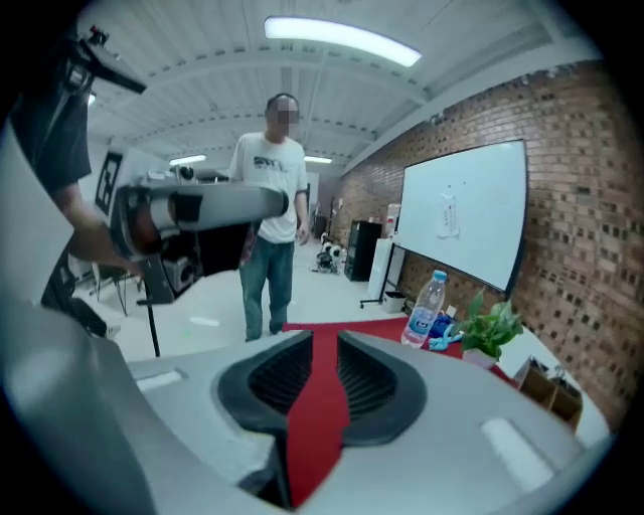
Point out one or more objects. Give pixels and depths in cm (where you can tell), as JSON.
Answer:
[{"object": "potted plant", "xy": [489, 330]}, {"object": "person", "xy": [270, 223], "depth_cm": 87.2}]

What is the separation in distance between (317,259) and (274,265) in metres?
2.34

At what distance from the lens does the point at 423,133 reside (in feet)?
4.65

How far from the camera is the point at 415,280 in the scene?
67.59 inches

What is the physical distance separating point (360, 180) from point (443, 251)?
9.554 feet

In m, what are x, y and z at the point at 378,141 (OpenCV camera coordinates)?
(1.091, -2.254, 2.460)

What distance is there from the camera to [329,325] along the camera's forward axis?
0.46 m

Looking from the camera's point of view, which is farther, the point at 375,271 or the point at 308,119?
the point at 308,119

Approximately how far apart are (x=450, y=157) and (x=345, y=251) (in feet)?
8.43

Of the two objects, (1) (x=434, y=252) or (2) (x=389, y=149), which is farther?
(2) (x=389, y=149)

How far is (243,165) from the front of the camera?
766 mm

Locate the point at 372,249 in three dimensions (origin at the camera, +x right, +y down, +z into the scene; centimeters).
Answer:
(88.8, -11.5, 263.7)

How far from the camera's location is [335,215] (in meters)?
4.90

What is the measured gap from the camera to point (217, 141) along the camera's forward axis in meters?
2.89

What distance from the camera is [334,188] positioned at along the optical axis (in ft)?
15.64

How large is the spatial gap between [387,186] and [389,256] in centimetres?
130.2

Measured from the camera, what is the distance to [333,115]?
2.17m

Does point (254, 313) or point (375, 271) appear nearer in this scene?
point (254, 313)
